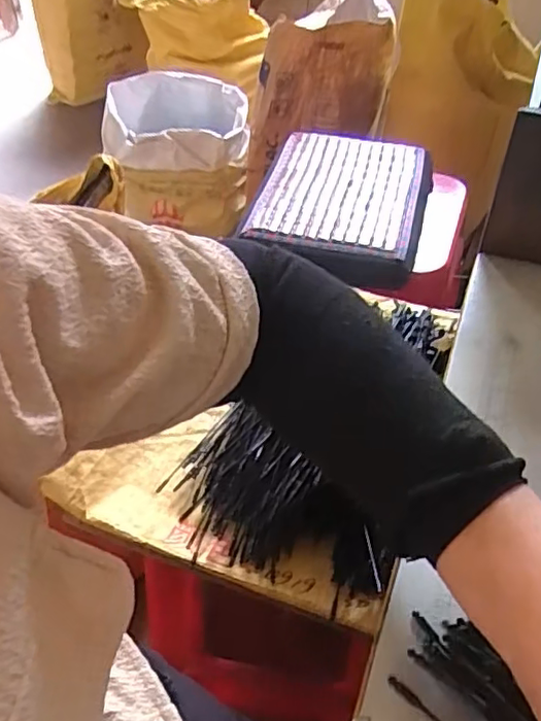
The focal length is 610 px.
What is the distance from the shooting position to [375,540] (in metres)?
0.519

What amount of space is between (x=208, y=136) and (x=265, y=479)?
1119 mm

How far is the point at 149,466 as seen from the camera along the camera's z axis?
2.023 ft

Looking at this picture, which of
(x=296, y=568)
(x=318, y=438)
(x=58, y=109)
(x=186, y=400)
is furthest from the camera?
(x=58, y=109)

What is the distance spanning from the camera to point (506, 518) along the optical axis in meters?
0.232

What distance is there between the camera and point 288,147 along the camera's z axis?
3.612 ft

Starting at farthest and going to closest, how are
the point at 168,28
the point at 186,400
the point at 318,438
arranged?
the point at 168,28
the point at 318,438
the point at 186,400

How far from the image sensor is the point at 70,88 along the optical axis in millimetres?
2133

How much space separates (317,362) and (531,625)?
137 millimetres

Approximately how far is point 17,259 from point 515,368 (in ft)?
1.098

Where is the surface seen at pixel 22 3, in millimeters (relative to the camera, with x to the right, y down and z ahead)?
(-937, -1349, 2386)

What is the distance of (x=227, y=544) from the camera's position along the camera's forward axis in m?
0.558

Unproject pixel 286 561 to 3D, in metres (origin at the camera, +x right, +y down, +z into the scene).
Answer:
(0.015, 0.180, 0.544)

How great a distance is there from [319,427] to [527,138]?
0.317 m

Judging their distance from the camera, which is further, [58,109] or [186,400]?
[58,109]

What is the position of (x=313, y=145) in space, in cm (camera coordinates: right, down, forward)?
(7.4, -36.3, 104.4)

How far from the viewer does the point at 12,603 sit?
197 mm

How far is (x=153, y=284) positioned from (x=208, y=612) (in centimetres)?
64.9

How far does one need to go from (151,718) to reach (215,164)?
1350 mm

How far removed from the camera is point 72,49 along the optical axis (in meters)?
2.026

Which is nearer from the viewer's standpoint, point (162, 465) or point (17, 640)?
point (17, 640)

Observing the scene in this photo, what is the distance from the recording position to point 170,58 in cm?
186.0
